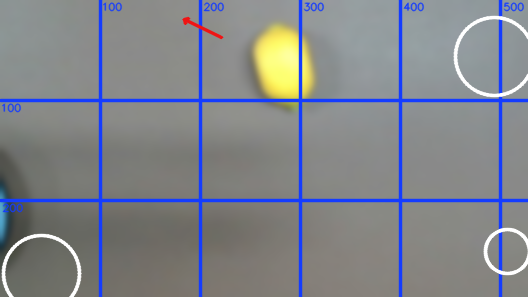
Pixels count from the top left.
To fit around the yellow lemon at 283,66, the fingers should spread 6 centimeters.
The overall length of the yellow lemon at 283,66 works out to 9 centimeters.
